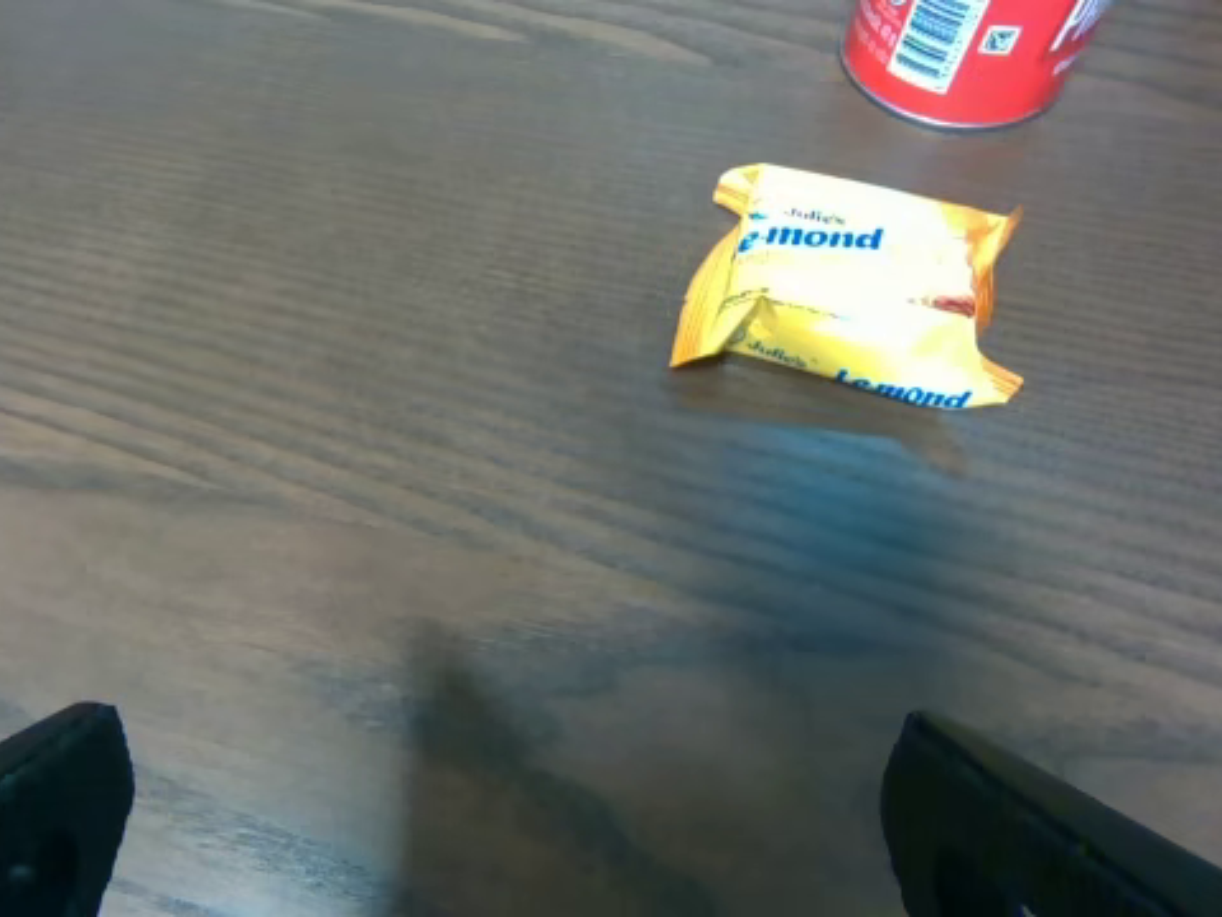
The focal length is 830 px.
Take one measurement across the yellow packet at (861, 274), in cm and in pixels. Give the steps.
True size: about 5.0 cm
Endpoints: (844, 380), (876, 186)
Apparent size = sqrt((876 - 844)^2 + (380 - 186)^2) = 197 px
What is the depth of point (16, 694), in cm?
18.5
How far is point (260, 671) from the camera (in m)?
0.184
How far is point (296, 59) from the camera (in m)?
0.282
